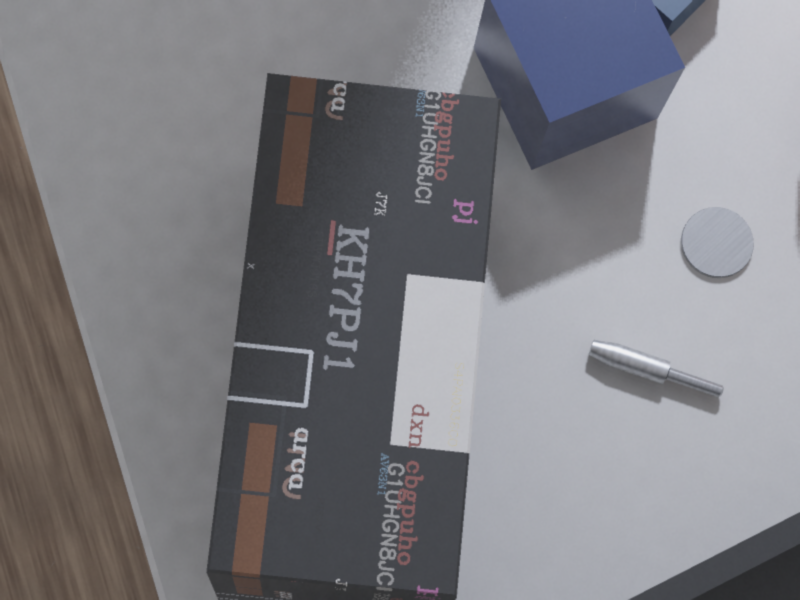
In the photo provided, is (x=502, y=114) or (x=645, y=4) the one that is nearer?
(x=645, y=4)

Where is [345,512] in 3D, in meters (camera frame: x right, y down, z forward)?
(-0.014, 0.055, 0.490)

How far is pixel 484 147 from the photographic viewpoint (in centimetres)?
51.7

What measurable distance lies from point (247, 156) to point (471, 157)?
4.07 inches

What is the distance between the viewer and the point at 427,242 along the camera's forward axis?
0.509 m

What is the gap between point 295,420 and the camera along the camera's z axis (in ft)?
1.626

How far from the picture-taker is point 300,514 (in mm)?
490

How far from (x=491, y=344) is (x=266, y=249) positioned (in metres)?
0.103

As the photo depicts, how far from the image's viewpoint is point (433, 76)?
604 millimetres

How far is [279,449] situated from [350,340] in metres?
0.034

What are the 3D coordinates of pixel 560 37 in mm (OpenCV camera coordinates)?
(47, -78, 562)

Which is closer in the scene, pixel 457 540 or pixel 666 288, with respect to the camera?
pixel 457 540

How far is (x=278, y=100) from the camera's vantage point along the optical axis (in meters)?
0.517

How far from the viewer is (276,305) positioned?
1.650ft

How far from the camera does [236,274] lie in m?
0.585

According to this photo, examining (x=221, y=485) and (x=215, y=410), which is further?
(x=215, y=410)

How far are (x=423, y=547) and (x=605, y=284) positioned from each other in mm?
135
